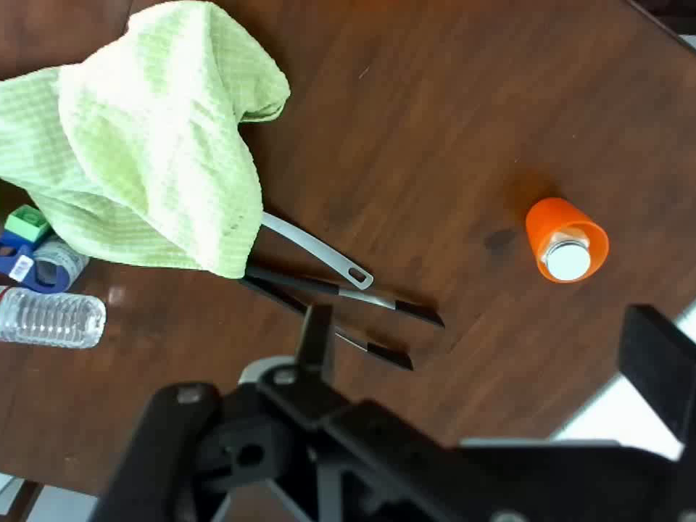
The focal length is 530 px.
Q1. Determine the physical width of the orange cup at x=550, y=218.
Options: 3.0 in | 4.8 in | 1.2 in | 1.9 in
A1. 3.0 in

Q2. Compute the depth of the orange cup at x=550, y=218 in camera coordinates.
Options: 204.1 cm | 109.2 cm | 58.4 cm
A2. 58.4 cm

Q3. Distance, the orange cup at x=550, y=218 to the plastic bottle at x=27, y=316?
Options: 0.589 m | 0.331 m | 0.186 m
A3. 0.589 m

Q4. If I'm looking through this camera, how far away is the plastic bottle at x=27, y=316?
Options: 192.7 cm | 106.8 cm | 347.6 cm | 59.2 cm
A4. 59.2 cm

